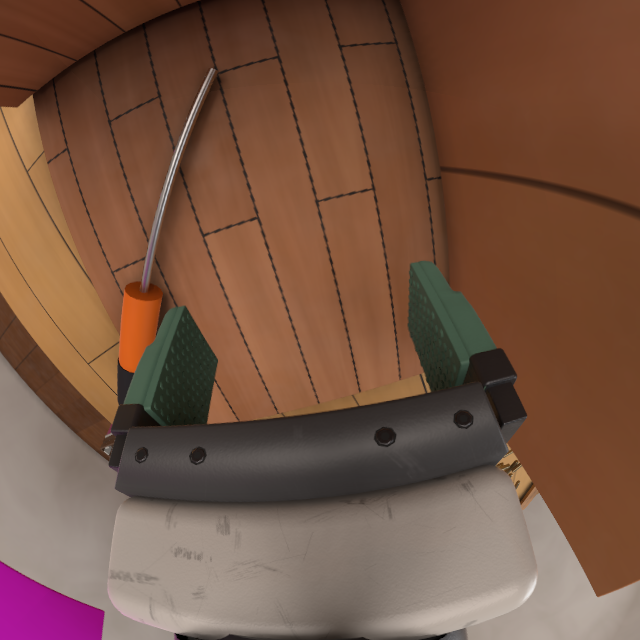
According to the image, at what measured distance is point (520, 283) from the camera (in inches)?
6.71

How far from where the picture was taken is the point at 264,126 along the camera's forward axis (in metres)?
0.201

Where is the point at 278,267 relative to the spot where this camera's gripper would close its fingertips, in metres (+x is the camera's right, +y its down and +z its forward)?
(-0.028, -0.045, 0.129)

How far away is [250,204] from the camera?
0.230m

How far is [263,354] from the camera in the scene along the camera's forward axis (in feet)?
0.991

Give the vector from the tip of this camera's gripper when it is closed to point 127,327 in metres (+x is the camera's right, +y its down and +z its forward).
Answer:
(-0.160, 0.008, 0.097)

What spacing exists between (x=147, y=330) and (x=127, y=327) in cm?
1.9

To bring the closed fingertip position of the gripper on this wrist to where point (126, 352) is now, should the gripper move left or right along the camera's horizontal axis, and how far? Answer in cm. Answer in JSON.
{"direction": "left", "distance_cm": 17.0}

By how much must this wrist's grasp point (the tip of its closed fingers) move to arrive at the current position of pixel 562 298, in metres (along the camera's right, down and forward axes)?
(0.145, -0.011, 0.002)

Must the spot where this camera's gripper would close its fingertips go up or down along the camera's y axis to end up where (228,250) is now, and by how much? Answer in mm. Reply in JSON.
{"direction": "up", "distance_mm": 58}

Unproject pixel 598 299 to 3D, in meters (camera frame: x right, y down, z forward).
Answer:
(0.138, -0.010, 0.105)

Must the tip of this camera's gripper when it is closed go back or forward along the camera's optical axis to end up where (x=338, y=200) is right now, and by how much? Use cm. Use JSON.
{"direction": "forward", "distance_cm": 10.8}

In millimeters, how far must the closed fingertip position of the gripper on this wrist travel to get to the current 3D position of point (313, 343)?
174

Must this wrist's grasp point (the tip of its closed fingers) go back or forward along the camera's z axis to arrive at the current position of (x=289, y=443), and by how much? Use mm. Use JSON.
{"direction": "back", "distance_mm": 69}

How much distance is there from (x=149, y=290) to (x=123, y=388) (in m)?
0.108

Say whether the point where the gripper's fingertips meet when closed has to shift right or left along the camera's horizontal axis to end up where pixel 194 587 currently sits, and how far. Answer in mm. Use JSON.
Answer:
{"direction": "left", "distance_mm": 16}

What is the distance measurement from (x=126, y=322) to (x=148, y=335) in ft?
0.079

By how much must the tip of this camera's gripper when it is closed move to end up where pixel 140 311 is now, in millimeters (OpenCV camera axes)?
(-143, -6, 92)

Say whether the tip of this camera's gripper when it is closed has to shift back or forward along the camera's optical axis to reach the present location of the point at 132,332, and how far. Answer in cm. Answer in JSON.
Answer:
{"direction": "forward", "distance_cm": 9.9}

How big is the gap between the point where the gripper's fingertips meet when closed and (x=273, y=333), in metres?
0.166
